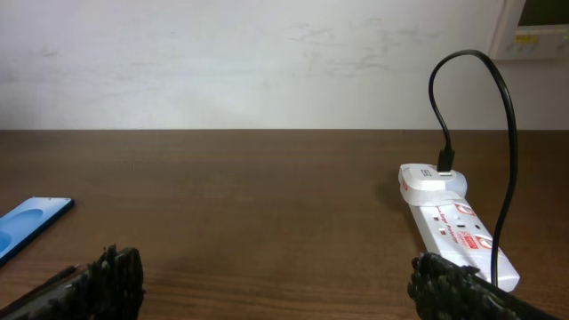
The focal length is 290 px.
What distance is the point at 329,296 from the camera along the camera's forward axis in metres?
0.275

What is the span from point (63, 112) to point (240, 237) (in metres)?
0.596

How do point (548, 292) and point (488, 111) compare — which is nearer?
point (548, 292)

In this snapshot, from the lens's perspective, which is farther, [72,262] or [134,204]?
[134,204]

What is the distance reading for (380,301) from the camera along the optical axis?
267 mm

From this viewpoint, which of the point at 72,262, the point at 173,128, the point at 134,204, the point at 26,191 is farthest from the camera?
the point at 173,128

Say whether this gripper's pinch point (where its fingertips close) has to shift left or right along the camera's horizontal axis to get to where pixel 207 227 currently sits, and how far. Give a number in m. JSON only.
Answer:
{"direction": "left", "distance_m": 0.094}

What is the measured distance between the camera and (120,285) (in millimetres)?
82

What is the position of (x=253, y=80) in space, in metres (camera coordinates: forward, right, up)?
(0.594, -0.058, 0.162)

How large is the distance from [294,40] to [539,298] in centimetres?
50.4

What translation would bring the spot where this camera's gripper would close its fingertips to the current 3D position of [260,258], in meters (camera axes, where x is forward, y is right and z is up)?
(0.224, -0.023, -0.075)

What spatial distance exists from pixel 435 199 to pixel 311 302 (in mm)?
187

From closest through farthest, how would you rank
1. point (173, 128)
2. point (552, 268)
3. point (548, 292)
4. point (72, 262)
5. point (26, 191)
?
point (548, 292)
point (552, 268)
point (72, 262)
point (26, 191)
point (173, 128)

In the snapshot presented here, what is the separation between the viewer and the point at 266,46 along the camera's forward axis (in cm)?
56.2

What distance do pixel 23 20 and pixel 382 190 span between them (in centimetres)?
76.1

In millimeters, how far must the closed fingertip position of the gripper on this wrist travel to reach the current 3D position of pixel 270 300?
205

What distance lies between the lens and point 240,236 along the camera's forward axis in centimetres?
35.0

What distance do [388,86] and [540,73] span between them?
273 millimetres

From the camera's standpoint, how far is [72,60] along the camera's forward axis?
23.90 inches

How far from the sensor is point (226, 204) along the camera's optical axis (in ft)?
1.340

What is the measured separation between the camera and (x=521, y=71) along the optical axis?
538mm

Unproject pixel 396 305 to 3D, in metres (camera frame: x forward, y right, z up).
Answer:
(0.263, 0.106, -0.135)

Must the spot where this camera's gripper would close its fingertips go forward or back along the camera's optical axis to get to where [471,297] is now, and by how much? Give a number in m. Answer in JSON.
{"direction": "back", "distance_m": 0.026}

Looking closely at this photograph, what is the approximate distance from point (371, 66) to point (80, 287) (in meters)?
0.581

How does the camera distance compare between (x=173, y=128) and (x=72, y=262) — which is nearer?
(x=72, y=262)

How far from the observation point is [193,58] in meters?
0.584

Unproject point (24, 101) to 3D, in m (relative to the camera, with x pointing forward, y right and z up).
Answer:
(0.664, -0.598, 0.133)
